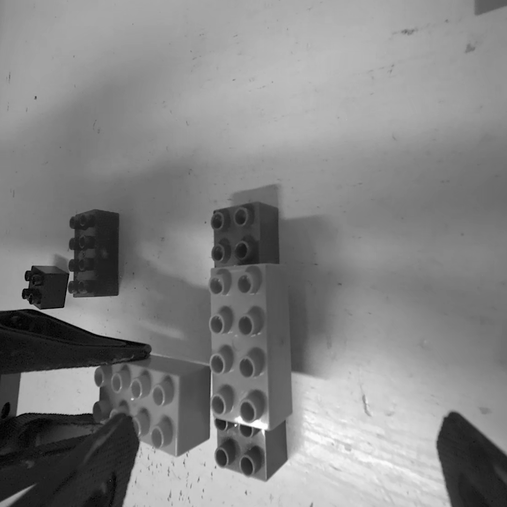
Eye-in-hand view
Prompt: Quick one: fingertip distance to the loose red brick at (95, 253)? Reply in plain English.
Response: Right now, the loose red brick at (95, 253) is 0.210 m from the gripper tips.

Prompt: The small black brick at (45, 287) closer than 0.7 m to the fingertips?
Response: Yes.

